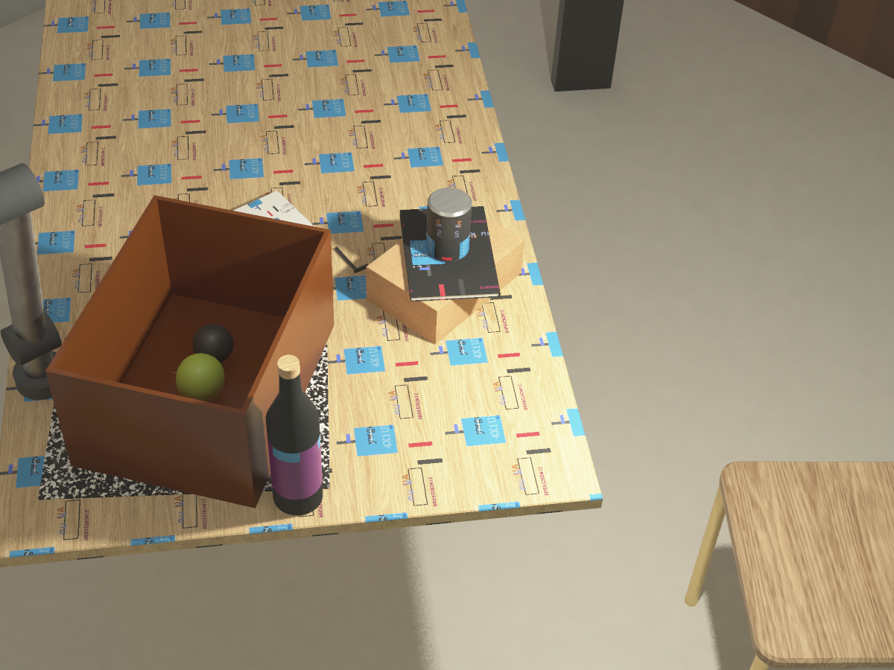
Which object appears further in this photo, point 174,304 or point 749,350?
point 749,350

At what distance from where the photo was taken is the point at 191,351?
2242 millimetres

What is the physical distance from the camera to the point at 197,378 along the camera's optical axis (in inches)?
83.04

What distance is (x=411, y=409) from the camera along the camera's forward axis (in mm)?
2180

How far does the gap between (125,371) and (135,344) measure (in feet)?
0.163

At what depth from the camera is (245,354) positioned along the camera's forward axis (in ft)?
7.355

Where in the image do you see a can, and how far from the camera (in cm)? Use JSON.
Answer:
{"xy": [448, 224], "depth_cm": 222.1}

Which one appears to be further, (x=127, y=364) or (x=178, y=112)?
(x=178, y=112)

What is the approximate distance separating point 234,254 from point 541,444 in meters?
0.597

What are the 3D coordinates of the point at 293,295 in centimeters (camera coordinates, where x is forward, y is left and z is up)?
(226.1, 25.9, 6.6)

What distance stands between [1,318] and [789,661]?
2.146 m

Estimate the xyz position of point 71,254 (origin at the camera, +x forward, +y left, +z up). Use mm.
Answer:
(2401, 672, 145)

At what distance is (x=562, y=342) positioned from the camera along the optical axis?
3.444 metres

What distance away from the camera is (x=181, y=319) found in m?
2.292

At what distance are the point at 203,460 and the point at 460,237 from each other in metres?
0.584

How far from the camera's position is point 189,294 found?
7.621ft

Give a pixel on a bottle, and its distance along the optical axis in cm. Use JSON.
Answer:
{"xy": [294, 444], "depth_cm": 190.0}

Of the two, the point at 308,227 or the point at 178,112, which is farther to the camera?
the point at 178,112

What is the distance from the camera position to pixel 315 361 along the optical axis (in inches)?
87.39
